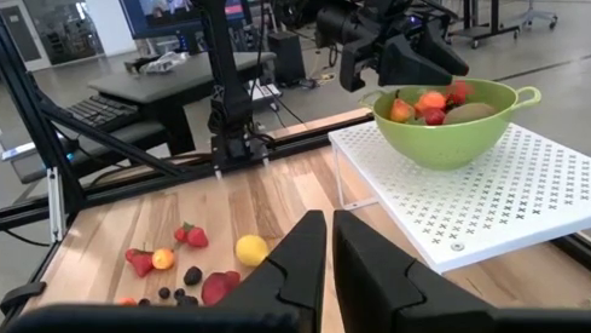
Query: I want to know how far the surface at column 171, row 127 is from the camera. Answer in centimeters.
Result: That's 109.7 centimeters.
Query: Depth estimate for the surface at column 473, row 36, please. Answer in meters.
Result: The surface at column 473, row 36 sits about 4.110 meters away.
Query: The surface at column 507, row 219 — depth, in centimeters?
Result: The depth is 34.7 centimeters.
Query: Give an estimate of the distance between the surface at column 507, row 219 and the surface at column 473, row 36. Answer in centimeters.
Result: 435.5 centimeters or so.
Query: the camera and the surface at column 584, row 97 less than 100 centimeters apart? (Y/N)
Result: N
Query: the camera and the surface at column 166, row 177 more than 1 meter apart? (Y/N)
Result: N
